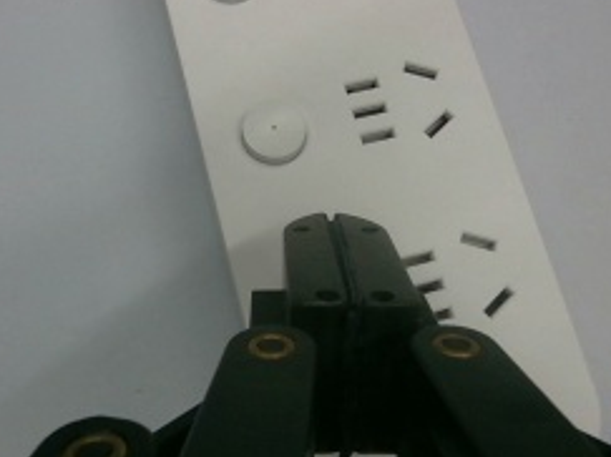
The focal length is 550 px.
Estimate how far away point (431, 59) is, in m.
0.132
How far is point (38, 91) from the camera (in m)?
0.160
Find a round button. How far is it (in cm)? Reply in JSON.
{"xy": [272, 134], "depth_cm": 12.5}
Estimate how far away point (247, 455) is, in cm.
5.7
